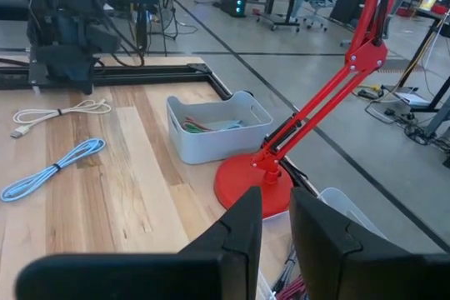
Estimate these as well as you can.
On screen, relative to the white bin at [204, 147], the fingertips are lower.
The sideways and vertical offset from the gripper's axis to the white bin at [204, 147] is 96mm to the left and 115mm down.
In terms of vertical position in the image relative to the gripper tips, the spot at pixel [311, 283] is further down.
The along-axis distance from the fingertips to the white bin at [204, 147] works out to 385mm.
